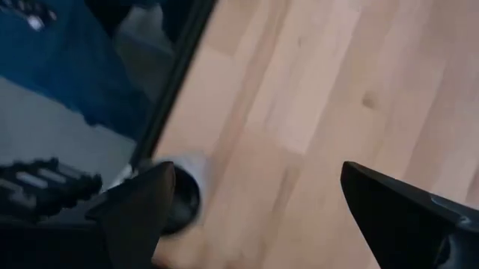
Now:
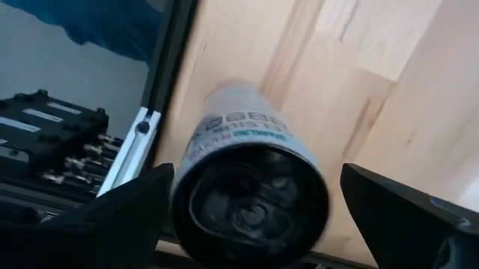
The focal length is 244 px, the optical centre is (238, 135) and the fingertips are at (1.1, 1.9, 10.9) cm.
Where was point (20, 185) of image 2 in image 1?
[24, 220]
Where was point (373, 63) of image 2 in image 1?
[288, 141]
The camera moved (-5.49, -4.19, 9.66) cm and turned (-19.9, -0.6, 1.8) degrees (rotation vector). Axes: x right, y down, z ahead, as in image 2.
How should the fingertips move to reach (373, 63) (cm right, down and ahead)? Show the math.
In image 1: (288, 141)
Lens distortion: small
Without the rotation = (288, 141) rotated by (19.9, 0.6, -1.8) degrees = (292, 52)
Disparity in x = 292 - 373 = -81 px
Pixels from centre = 292 - 238 = 54 px
Depth = (focal length * move right - pixels from centre * move ahead) / disparity = (244 * (-5.49) - 54 * 9.66) / (-81) = (-1339.56 - 521.64) / (-81) = -1861.2 / (-81) = 23.0 cm
Right of the camera ~ 12.9 cm
Down from the camera ~ -6.9 cm
From the fingertips = (right, down, depth) - fingertips = (12.9, -6.9, 23.0) - (1.1, 1.9, 10.9) = (11.8, -8.8, 12.1) cm
Between the fingers? no
